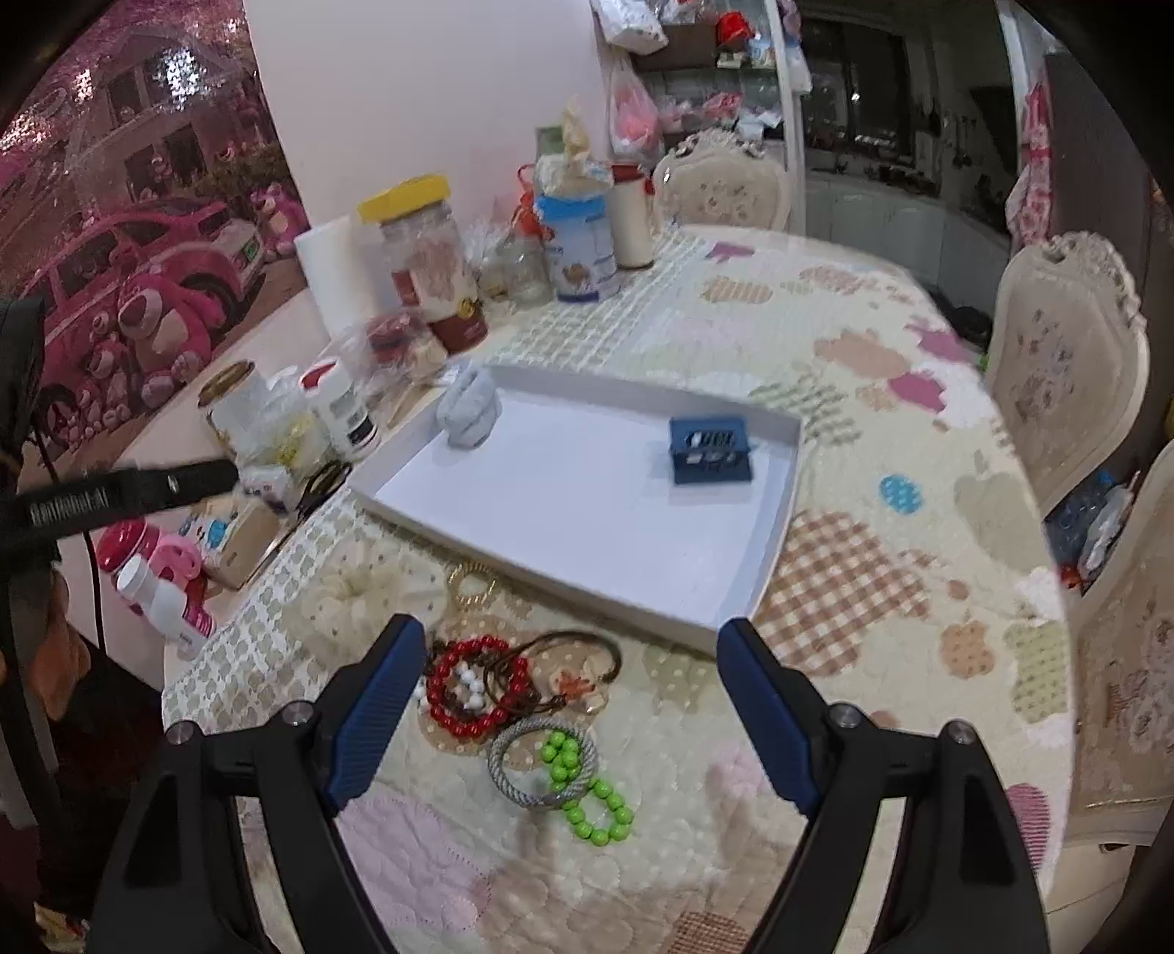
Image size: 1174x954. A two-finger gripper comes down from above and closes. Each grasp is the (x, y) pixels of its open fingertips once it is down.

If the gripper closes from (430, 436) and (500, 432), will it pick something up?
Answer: Yes

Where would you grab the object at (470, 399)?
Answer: [[435, 438], [506, 392]]

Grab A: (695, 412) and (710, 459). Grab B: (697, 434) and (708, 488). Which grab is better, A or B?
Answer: B

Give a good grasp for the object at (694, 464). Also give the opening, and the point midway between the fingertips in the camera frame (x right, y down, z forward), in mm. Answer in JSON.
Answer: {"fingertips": [[657, 465], [757, 445]], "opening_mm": 87, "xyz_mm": [115, -38, 346]}

